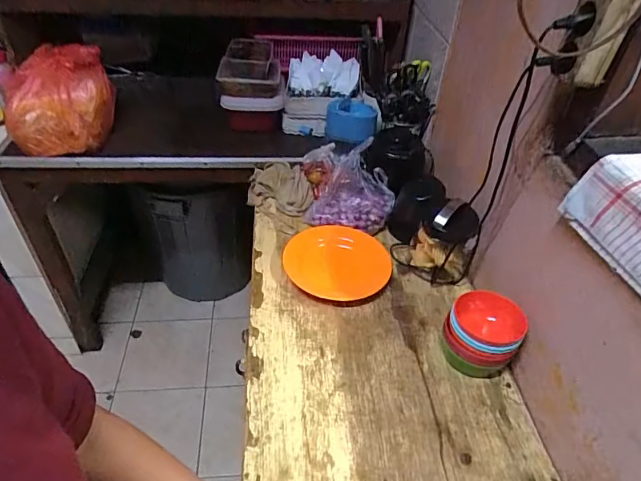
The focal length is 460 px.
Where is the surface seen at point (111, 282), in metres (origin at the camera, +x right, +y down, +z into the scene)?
(-0.821, 0.163, 1.768)

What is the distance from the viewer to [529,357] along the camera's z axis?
0.72 m

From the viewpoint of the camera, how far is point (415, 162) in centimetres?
100.7

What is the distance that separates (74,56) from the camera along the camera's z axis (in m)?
1.11

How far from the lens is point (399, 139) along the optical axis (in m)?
1.02

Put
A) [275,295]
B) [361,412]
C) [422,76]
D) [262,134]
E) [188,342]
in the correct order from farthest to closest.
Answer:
[188,342] → [262,134] → [422,76] → [275,295] → [361,412]

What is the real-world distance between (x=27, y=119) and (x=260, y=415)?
2.888 feet

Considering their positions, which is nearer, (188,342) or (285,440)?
(285,440)

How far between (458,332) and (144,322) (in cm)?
129.6

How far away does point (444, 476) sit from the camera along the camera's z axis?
2.082 feet

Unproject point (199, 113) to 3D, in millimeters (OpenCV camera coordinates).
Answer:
(-348, -365, 1303)

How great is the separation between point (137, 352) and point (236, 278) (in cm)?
43.1

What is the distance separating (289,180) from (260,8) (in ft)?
1.55

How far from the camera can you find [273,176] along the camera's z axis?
1076 mm

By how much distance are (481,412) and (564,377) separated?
0.449 ft

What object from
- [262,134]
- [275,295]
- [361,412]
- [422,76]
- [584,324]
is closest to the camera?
[584,324]

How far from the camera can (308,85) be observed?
126.9 cm

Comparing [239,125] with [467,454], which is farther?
[239,125]

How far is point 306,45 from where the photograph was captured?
1.23 m

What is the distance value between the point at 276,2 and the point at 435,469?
107.7 cm

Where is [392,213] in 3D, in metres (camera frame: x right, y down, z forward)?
(0.159, -0.061, 1.013)

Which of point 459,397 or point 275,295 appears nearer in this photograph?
point 459,397

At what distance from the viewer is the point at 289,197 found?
1.04 meters
